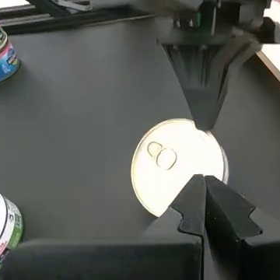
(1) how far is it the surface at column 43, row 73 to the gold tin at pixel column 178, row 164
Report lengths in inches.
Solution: 11.7 in
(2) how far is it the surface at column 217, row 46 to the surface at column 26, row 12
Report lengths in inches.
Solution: 19.3 in
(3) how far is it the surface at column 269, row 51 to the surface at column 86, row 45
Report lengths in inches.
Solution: 11.8 in
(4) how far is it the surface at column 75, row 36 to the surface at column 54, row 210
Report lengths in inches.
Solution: 12.9 in
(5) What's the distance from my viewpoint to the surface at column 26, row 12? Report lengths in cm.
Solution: 52.5 cm
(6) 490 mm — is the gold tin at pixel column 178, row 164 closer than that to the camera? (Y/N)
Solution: Y
